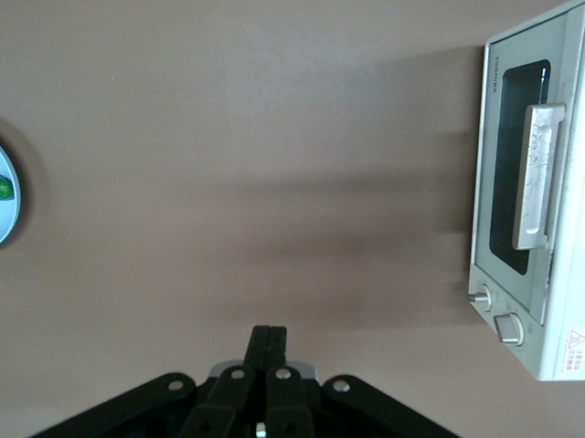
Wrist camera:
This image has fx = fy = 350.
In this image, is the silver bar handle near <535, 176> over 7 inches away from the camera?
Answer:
Yes
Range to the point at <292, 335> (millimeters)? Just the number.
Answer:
592
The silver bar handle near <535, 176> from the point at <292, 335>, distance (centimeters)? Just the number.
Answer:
42
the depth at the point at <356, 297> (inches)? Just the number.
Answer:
22
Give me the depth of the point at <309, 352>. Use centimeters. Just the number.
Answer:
60
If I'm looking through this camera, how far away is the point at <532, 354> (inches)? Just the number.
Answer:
15
